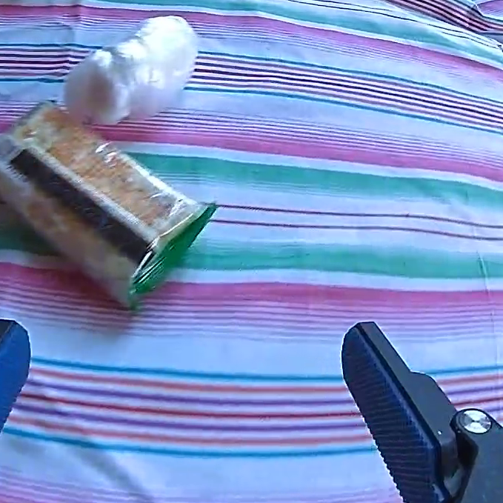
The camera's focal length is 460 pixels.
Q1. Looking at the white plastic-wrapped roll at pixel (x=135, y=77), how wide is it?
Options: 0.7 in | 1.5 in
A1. 1.5 in

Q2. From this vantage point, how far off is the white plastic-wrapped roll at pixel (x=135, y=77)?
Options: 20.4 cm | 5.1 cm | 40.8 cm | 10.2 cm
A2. 20.4 cm

